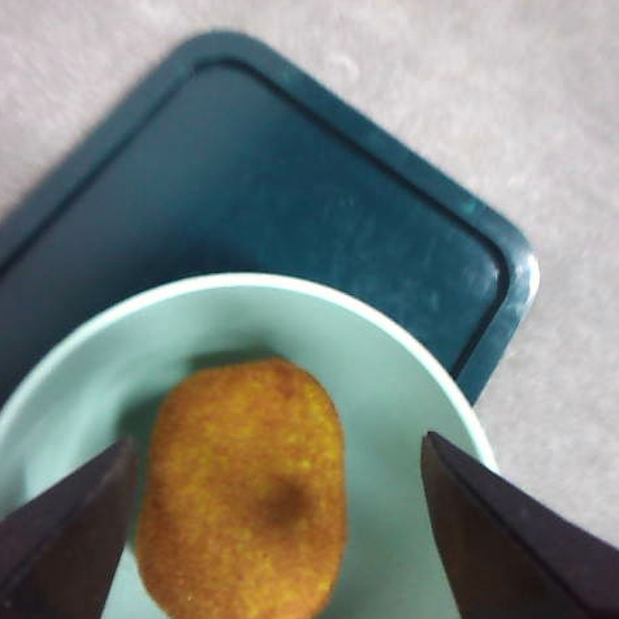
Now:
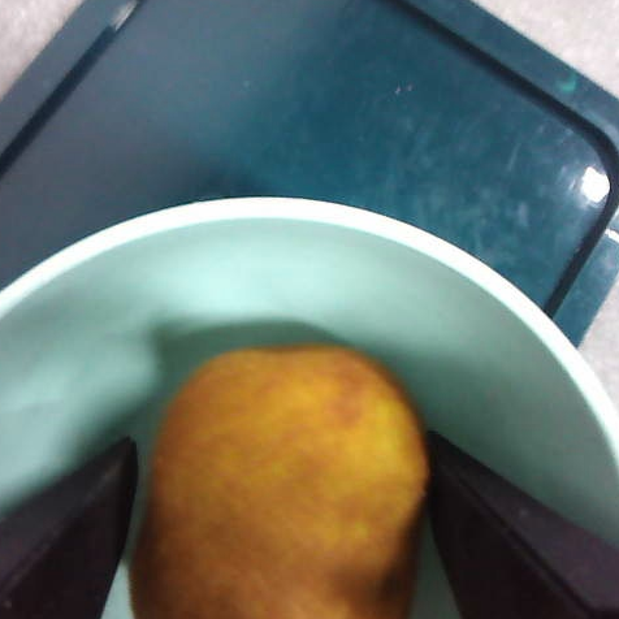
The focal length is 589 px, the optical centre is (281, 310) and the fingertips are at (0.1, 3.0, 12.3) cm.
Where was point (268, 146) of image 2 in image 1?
[244, 236]
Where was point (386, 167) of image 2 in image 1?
[333, 258]
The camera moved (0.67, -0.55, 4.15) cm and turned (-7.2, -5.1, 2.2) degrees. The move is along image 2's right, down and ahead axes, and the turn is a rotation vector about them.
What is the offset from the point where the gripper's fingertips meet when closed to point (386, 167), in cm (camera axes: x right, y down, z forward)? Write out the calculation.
Match in image 1: (333, 258)
Lens distortion: small, but the shift is too small to rely on once the turn is undone
Depth by eye: about 16.6 cm
Right of the camera = (x - centre x) * depth / focal length = (386 - 281) * 16.6 / 589 = 3.0 cm
Down from the camera = (y - centre y) * depth / focal length = (167 - 310) * 16.6 / 589 = -4.0 cm
Offset = (right, down, depth) - fingertips = (3.0, -4.0, 16.6) - (0.1, 3.0, 12.3) = (2.9, -7.0, 4.3) cm
Between the fingers? no
